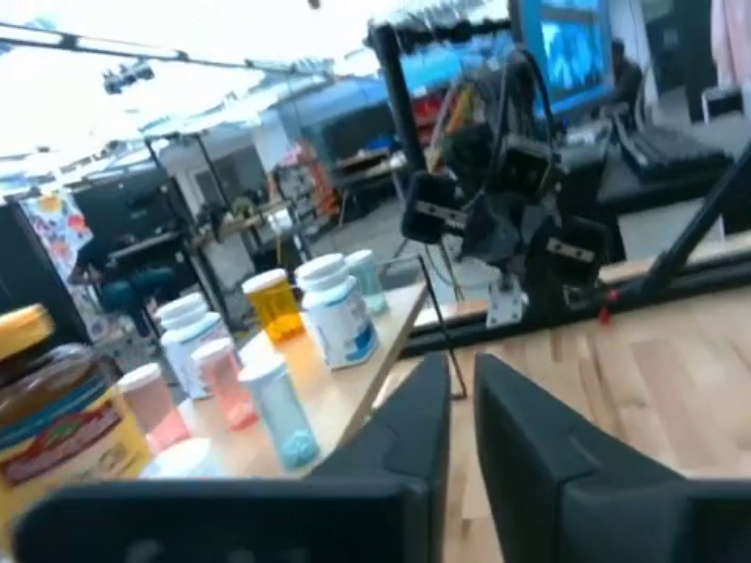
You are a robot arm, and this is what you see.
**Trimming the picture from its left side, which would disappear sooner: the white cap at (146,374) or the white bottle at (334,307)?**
The white cap

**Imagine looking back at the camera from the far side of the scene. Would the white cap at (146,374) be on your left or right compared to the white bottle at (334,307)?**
Right

